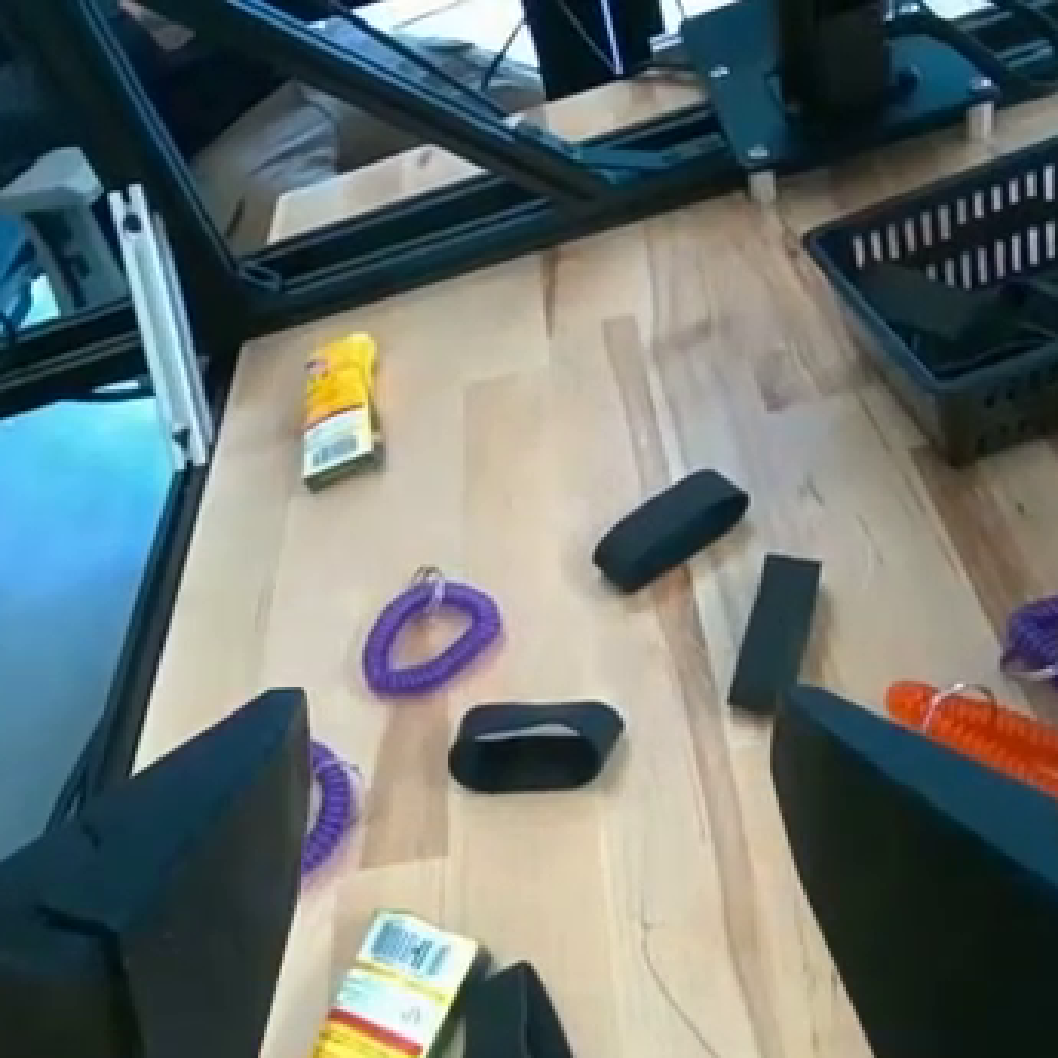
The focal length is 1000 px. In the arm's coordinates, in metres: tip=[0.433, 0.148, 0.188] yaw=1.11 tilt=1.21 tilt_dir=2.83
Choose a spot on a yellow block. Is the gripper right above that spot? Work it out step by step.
Yellow block: pixel (348, 406)
Where the gripper would land: below the picture
Gap right in the picture ~ -0.136 m
Gap up in the picture ~ 0.337 m
Picture right, in the arm's axes = (cos(yaw), sin(yaw)) = (cos(1.11), sin(1.11)) = (0.445, 0.896)
Picture up, in the arm's axes = (-sin(yaw), cos(yaw)) = (-0.896, 0.445)
Move = gap right * picture right + gap up * picture up = -0.136 * (0.445, 0.896) + 0.337 * (-0.896, 0.445) = (-0.362, 0.028) m
Target = tip + move = (0.433, 0.148) + (-0.362, 0.028) = (0.071, 0.176) m
Distance to move = sqrt((-0.362)**2 + 0.028**2) = 0.363 m
Lined up (within 0.02 m)? 0.363 >= 0.02, so no
